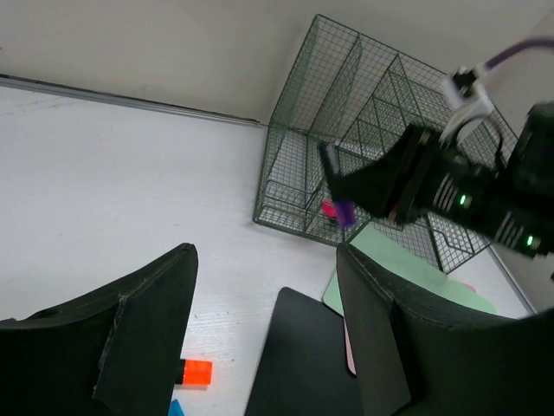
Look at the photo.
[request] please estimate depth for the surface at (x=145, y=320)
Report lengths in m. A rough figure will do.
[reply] 0.09 m
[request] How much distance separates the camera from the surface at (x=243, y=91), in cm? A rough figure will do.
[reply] 71 cm
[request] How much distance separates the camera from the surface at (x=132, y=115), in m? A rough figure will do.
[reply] 0.63 m
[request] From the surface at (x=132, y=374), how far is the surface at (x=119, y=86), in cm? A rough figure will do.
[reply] 68 cm
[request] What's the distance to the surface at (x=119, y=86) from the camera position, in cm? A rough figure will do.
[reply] 64 cm
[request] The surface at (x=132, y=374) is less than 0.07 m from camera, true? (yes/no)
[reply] no
